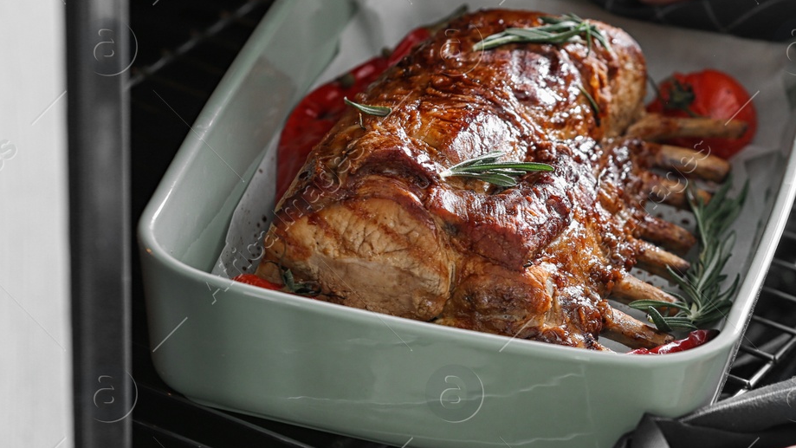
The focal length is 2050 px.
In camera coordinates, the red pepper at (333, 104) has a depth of 1097mm.
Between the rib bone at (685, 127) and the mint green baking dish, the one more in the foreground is the mint green baking dish.
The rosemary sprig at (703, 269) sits 1044mm from the camera.
